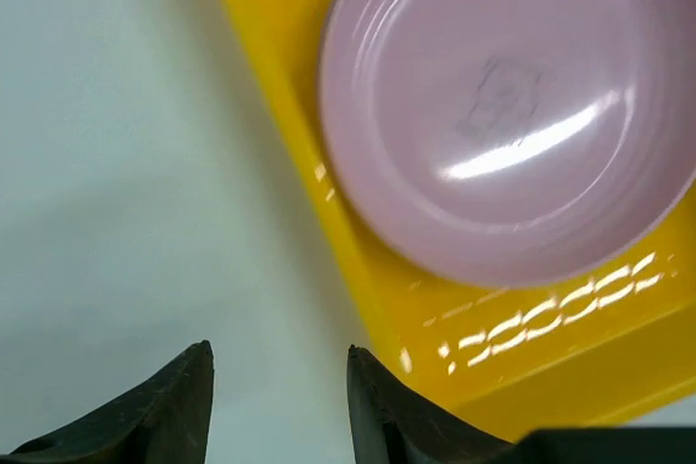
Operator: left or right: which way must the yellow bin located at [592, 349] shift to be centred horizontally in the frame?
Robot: left
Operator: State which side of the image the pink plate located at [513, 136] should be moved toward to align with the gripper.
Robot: left
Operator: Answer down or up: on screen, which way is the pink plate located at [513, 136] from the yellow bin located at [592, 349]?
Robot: up
